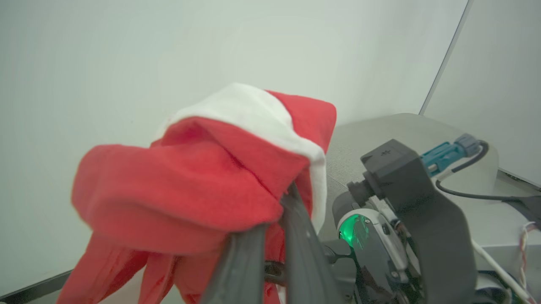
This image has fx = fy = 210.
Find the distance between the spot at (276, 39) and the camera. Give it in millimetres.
548 millimetres
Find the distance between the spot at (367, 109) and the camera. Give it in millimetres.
1031 millimetres
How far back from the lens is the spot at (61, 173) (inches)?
15.5 inches
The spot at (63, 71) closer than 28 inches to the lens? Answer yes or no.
yes
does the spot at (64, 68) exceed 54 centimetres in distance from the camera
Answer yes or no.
no
